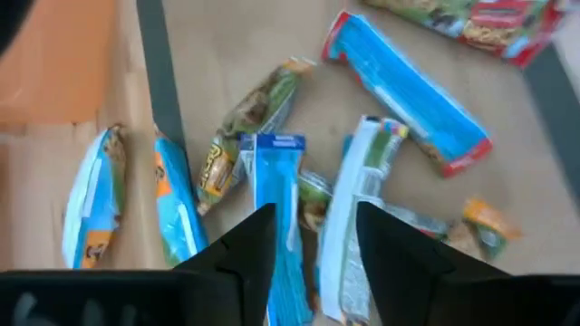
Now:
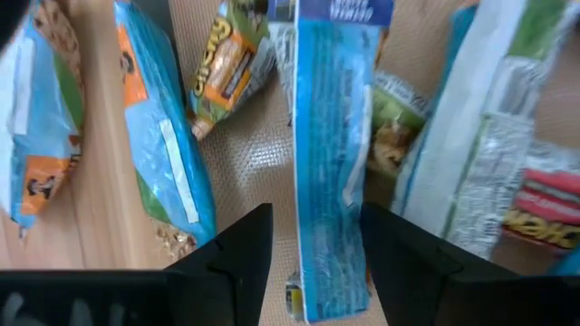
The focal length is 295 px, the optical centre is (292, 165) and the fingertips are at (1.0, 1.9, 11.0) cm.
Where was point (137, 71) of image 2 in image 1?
[165, 177]
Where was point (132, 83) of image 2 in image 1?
[162, 184]
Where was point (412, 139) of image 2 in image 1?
[325, 210]
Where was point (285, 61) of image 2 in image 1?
[249, 171]
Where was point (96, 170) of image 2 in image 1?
[129, 239]
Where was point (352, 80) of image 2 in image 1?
[284, 181]
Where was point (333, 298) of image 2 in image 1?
[286, 314]
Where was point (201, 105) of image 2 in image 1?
[203, 195]
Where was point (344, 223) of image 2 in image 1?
[288, 262]
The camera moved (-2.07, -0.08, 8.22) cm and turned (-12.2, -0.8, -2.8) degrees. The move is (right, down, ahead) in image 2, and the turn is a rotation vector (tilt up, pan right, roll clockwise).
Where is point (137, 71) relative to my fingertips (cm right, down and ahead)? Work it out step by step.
Match in image 1: (165, 177)
Lens distortion: small
Without the rotation = (165, 177) rotated by (12.2, 0.8, 2.8) degrees = (169, 108)
Parallax in y = 108 − 71 = 37 px
Pixels from centre = 108 − 165 = -57 px
Depth = (focal length × move down − pixels from centre × move ahead) / parallax = (295 × (-0.08) − (-57) × 8.22) / 37 = (-23.6 − (-468.54)) / 37 = 444.94 / 37 = 12.0 cm
Right of the camera = (x − centre x) × depth / focal length = (137 − 292) × 12.0 / 295 = -6.3 cm
Down from the camera = (y − centre y) × depth / focal length = (71 − 165) × 12.0 / 295 = -3.8 cm
Offset = (right, down, depth) − fingertips = (-6.3, -3.8, 12.0) − (1.0, 1.9, 11.0) = (-7.3, -5.7, 1.0) cm
Between the fingers? no
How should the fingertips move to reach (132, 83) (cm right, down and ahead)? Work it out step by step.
Match in image 1: (162, 184)
Lens distortion: small
Without the rotation = (162, 184) rotated by (12.2, 0.8, 2.8) degrees = (166, 115)
Parallax in x = 166 − 132 = 34 px
Pixels from centre = 166 − 292 = -126 px
Depth = (focal length × move right − pixels from centre × move ahead) / parallax = (295 × (-2.07) − (-126) × 8.22) / 34 = (-610.65 − (-1035.72)) / 34 = 425.07 / 34 = 12.5 cm
Right of the camera = (x − centre x) × depth / focal length = (132 − 292) × 12.5 / 295 = -6.8 cm
Down from the camera = (y − centre y) × depth / focal length = (83 − 165) × 12.5 / 295 = -3.5 cm
Offset = (right, down, depth) − fingertips = (-6.8, -3.5, 12.5) − (1.0, 1.9, 11.0) = (-7.8, -5.4, 1.5) cm
Between the fingers? no
